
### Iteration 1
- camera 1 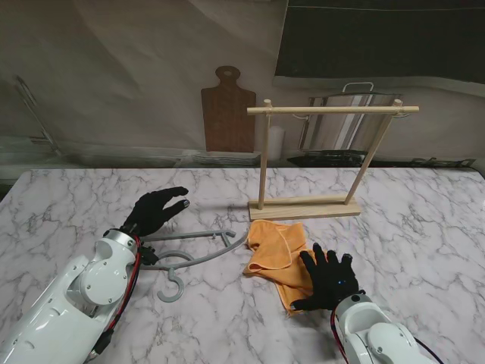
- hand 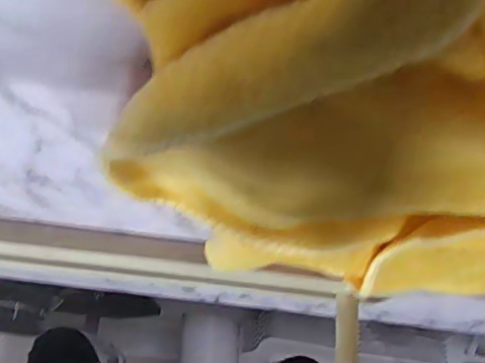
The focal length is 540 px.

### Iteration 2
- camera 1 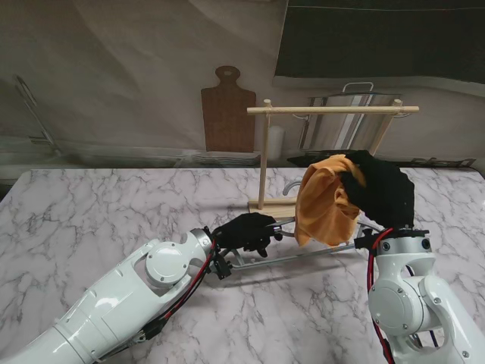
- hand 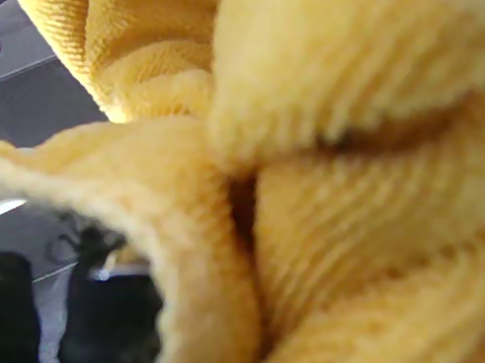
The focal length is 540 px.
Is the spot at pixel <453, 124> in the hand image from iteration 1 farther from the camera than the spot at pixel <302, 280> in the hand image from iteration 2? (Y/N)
Y
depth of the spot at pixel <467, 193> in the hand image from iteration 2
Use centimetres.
5.3
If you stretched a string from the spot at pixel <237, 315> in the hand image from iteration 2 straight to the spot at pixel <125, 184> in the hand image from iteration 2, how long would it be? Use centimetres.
1.9
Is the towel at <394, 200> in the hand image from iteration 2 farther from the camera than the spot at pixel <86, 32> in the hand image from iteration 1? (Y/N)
N
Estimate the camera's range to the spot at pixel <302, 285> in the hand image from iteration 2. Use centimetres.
5.7
